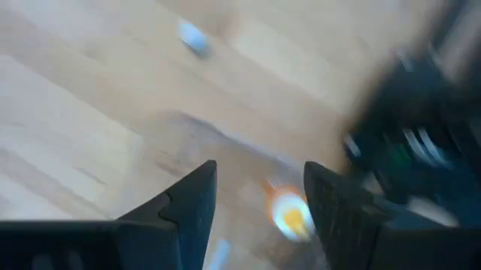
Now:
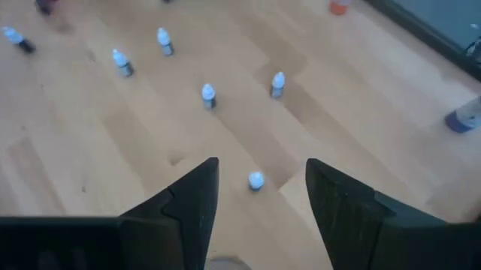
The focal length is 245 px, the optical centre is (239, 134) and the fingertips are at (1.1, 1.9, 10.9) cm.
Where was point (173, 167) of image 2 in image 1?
[92, 59]
